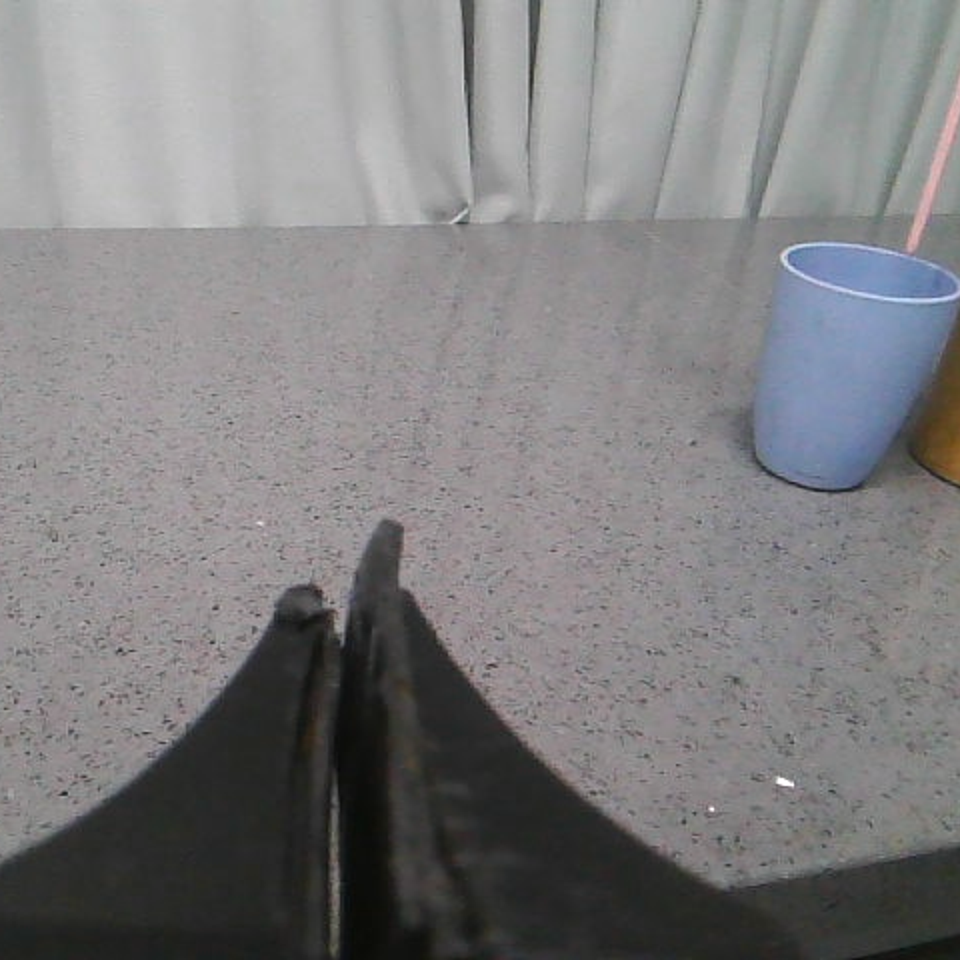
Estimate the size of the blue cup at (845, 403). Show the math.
Physical size ~ 12.0 cm
Edges: (829, 489), (877, 248)
Size in the image = sqrt((877 - 829)**2 + (489 - 248)**2) = 246 px
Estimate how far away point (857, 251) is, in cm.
48.6
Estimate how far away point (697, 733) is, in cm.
34.2
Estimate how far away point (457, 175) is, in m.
0.838
